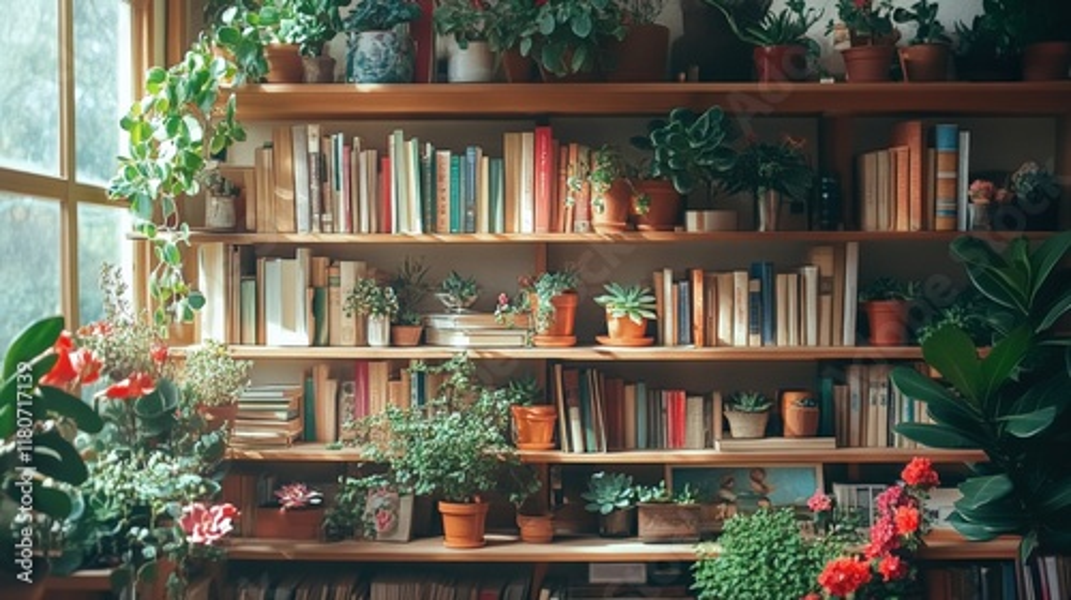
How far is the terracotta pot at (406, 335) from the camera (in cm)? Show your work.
Endpoints: (391, 335), (422, 335)
True span ~ 10.1 cm
Apparent span = 422 - 391 = 31 px
Focal length ~ 1290 px
Distance from the camera = focal length * true span / apparent span = 1290 * 10.1 / 31 = 420.3 cm
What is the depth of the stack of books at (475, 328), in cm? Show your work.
Endpoints: (423, 330), (527, 330)
True span ~ 33.5 cm
Apparent span = 527 - 423 = 104 px
Distance from the camera = focal length * true span / apparent span = 1290 * 33.5 / 104 = 415.5 cm
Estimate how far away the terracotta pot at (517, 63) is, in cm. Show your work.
Endpoints: (516, 47), (516, 83)
True span ~ 11.3 cm
Apparent span = 83 - 47 = 36 px
Distance from the camera = focal length * true span / apparent span = 1290 * 11.3 / 36 = 404.9 cm
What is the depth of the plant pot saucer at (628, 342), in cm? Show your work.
Endpoints: (595, 341), (653, 342)
True span ~ 18.8 cm
Apparent span = sqrt((653 - 595)**2 + (342 - 341)**2) = 58 px
Distance from the camera = focal length * true span / apparent span = 1290 * 18.8 / 58 = 418.1 cm
